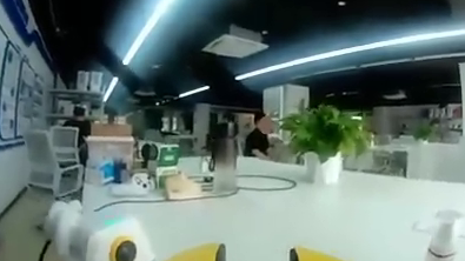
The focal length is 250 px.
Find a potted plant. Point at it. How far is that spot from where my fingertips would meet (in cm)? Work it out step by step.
Where the fingertips would meet: pixel (286, 231), depth ≈ 12.8 cm
Potted plant: pixel (324, 133), depth ≈ 91.0 cm
Forward = object depth - fingertip depth = 91.0 - 12.8 = 78.2 cm
Right of the fingertips ≈ 20.6 cm
Down from the fingertips ≈ -3.9 cm
Total distance = √(forward² + right² + down²) = √(78.2² + 20.6² + (-3.9)²) = 81.0 cm
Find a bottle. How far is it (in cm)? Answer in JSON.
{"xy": [439, 255], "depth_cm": 18.7}
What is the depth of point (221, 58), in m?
4.743
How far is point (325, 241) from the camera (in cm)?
43.6
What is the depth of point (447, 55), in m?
3.852
